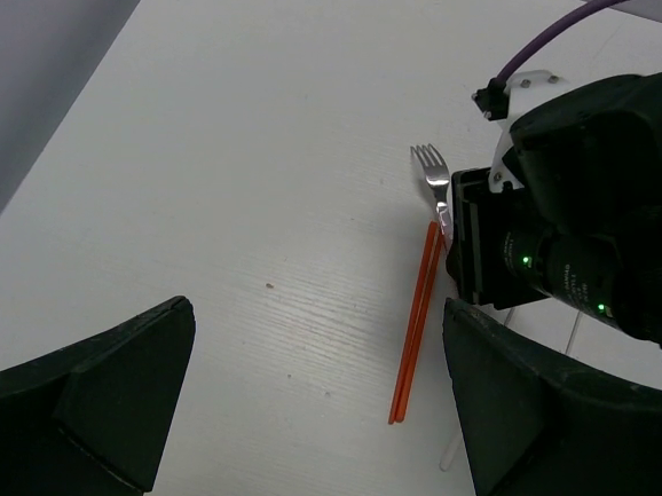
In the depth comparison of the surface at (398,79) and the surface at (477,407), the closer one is the surface at (477,407).
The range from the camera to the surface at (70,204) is 413 mm.
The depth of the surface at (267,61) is 495 mm.
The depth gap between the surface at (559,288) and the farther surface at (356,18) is 292 mm.
